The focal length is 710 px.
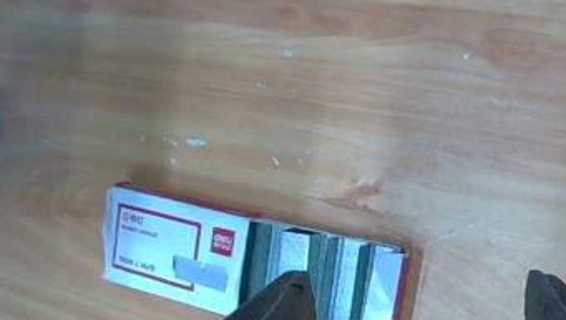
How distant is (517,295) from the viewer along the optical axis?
225 mm

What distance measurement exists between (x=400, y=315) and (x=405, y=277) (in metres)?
0.015

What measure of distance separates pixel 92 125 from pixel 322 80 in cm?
11.3

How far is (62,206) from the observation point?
0.334 metres

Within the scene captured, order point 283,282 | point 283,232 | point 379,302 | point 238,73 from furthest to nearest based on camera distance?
1. point 238,73
2. point 283,232
3. point 379,302
4. point 283,282

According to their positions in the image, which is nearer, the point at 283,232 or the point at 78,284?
the point at 283,232

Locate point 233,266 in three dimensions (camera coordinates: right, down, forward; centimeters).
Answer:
(-1.7, 4.0, 27.1)

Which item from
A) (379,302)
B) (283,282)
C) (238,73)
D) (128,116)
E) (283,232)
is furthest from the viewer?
(128,116)

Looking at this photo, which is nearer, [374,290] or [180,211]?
[374,290]

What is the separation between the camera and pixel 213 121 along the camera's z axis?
290 millimetres

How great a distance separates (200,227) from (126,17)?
0.096 m

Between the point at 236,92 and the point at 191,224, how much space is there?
5.4 centimetres

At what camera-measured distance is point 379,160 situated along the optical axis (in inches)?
9.90

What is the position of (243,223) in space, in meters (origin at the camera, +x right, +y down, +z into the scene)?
(-0.013, 0.024, 0.269)

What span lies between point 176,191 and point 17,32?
11.1 cm

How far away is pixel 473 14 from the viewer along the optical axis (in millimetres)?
233

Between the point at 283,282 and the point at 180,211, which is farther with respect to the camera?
the point at 180,211

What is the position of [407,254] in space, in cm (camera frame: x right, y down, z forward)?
(4.3, 3.3, 24.0)

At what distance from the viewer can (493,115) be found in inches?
9.03

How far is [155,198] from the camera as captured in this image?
0.291 metres

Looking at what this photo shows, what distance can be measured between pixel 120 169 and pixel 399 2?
140 millimetres

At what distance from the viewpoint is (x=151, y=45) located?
30.6cm

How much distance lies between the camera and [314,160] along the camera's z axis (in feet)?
0.872
